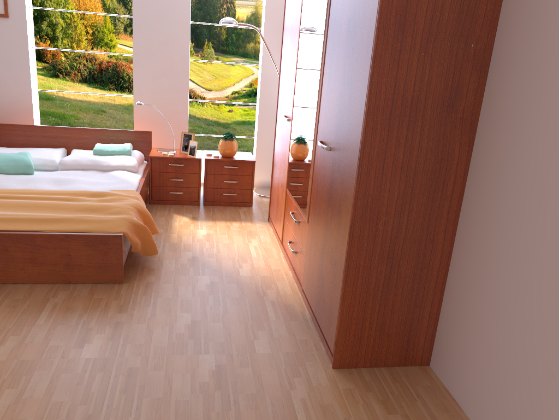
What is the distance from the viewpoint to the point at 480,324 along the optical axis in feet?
6.08

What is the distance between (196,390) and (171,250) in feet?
4.80

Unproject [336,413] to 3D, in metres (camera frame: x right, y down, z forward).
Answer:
(0.22, 0.79, 1.88)

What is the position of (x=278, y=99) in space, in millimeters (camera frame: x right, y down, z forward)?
(-11, -851, 3726)

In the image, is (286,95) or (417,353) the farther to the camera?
(286,95)

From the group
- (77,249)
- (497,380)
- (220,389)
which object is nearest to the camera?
(497,380)

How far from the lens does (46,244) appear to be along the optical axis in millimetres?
2623

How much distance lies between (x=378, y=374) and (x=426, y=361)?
10.1 inches

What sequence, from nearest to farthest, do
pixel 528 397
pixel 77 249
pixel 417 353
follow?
1. pixel 528 397
2. pixel 417 353
3. pixel 77 249

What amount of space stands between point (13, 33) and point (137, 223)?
259 centimetres

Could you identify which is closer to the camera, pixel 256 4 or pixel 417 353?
pixel 417 353

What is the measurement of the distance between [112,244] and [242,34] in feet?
14.7

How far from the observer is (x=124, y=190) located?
3.36m

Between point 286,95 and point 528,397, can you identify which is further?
point 286,95

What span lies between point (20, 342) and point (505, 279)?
80.2 inches

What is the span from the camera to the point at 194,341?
2.27 metres

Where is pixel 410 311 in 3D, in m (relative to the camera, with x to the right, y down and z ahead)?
(0.58, 0.44, 2.12)

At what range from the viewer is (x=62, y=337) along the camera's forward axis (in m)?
2.22

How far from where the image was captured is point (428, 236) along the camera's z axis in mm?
2023

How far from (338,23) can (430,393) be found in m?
1.67

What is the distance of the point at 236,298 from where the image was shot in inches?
106

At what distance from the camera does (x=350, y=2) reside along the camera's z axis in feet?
6.72

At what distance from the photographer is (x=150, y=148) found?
4.49 m
